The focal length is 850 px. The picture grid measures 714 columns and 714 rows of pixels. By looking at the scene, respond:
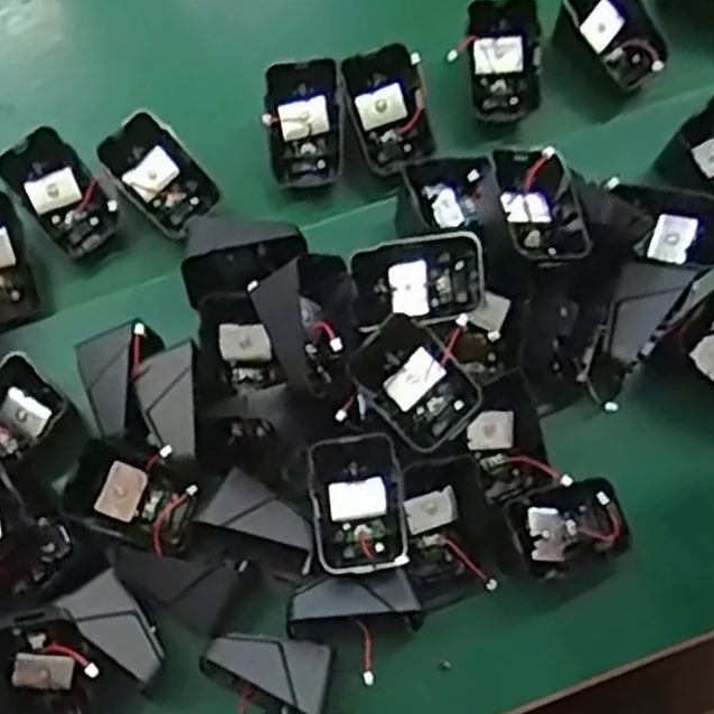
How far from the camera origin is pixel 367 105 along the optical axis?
544mm

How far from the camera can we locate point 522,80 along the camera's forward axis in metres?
0.557

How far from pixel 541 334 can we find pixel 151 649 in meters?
0.265

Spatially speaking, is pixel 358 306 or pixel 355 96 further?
pixel 355 96

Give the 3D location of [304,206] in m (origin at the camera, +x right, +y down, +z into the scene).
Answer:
(-0.033, -0.089, 0.540)

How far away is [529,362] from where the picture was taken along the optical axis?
0.489 m

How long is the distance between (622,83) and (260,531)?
355mm

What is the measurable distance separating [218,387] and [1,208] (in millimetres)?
162

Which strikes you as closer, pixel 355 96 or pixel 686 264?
pixel 686 264

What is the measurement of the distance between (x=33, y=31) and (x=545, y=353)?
38.0cm

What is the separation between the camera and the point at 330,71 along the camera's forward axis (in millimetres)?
519

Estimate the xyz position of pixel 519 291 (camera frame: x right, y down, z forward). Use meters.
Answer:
(0.087, -0.033, 0.485)

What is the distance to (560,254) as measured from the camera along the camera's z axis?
46.0 cm

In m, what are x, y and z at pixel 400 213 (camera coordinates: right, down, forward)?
(0.023, -0.081, 0.522)

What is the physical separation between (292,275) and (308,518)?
0.120 meters

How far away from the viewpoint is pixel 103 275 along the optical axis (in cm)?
51.5

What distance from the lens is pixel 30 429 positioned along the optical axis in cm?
45.0

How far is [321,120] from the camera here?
532mm

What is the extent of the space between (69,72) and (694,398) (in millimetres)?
426

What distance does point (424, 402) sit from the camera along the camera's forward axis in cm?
43.6
